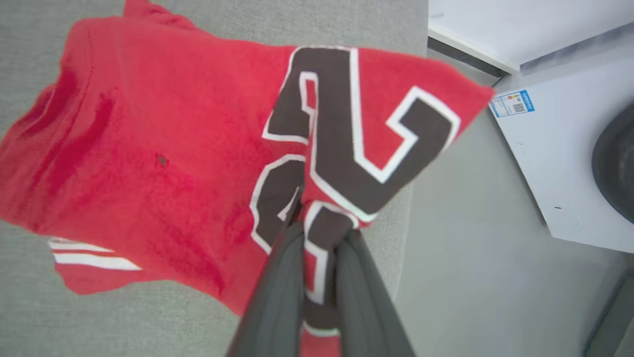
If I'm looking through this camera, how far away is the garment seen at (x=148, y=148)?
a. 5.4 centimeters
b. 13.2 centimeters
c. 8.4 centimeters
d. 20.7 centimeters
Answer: b
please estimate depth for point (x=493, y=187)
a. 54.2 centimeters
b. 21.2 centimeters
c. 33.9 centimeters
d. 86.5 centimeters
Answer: d
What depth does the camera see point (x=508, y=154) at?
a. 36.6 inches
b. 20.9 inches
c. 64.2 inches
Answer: a
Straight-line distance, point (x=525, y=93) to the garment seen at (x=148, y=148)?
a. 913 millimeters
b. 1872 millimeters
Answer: a
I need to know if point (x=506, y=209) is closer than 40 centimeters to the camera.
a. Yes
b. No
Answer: b
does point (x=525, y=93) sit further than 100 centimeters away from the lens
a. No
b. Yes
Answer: a
